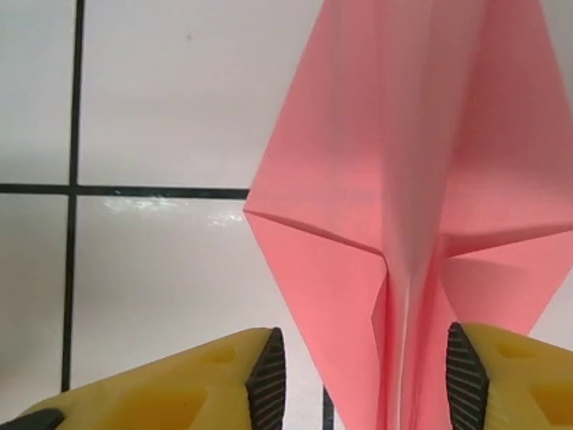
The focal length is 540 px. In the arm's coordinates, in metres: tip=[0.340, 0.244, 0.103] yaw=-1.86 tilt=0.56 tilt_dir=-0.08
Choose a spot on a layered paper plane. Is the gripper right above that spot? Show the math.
Layered paper plane: pixel (419, 202)
Where the gripper would land: (399, 280)
Error right in the picture ≈ 0.007 m
Error up in the picture ≈ 0.025 m
Picture right, in the arm's axes = (cos(yaw), sin(yaw)) = (cos(-1.86), sin(-1.86)) = (-0.285, -0.958)
Picture up, in the arm's axes = (-sin(yaw), cos(yaw)) = (0.958, -0.285)
Move = error right × picture right + error up × picture up = 0.007 × (-0.285, -0.958) + 0.025 × (0.958, -0.285) = (0.022, -0.014) m
New position = tip + move = (0.340, 0.244) + (0.022, -0.014) = (0.362, 0.230) m
Length of the move = √(0.022² + (-0.014)²) = 0.026 m
Lined up (within 0.02 m)? 0.026 ≥ 0.02, so no
